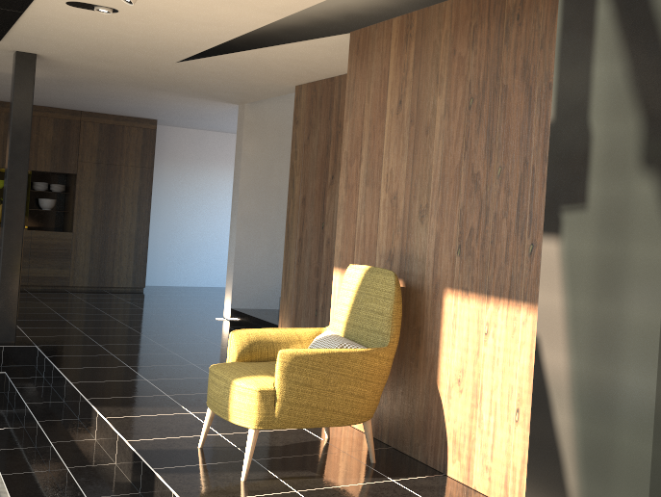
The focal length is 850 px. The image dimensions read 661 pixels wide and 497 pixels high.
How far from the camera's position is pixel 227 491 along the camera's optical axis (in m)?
4.29

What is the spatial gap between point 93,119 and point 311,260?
6263 mm

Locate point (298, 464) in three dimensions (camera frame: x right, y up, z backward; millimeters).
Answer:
(-172, -1193, -4800)

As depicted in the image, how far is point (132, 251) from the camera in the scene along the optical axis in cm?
1352

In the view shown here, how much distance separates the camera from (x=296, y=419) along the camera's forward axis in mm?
4531

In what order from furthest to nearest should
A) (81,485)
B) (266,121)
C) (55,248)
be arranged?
1. (55,248)
2. (266,121)
3. (81,485)

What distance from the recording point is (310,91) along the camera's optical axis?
846 cm

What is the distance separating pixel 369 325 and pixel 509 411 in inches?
40.0

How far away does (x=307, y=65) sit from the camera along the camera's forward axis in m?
7.49

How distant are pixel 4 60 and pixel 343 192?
14.8ft

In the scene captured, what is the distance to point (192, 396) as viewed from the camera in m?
6.37

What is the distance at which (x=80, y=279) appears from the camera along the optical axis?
43.3 feet

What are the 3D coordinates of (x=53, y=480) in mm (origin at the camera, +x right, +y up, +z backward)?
(-1703, -1424, -5464)

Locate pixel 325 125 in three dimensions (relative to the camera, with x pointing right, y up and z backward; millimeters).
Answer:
(-45, 1170, -8111)

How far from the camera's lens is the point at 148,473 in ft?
15.2

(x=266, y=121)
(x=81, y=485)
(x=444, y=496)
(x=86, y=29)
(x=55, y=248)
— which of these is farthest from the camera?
(x=55, y=248)

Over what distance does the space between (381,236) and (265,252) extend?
5.46m

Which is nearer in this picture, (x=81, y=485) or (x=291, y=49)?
(x=81, y=485)

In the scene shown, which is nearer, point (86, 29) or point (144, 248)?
point (86, 29)

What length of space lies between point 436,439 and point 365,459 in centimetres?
44

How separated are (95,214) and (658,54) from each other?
515 inches

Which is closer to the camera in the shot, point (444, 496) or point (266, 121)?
point (444, 496)

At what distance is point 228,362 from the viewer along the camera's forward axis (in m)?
5.00
